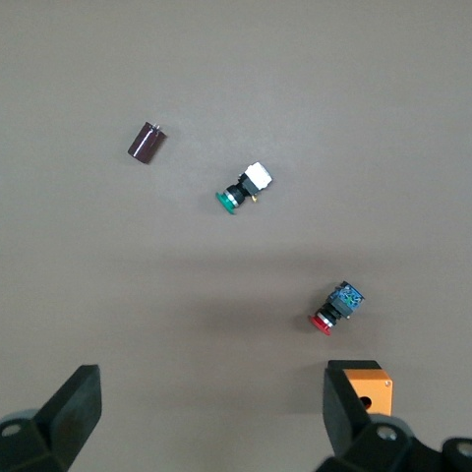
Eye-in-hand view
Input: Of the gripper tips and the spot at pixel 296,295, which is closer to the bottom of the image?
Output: the gripper tips
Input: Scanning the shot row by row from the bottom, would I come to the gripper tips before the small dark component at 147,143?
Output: yes
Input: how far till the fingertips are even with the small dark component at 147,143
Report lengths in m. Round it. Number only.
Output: 0.38
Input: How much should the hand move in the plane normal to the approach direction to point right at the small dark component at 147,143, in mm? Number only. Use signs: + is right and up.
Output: [-115, 147]
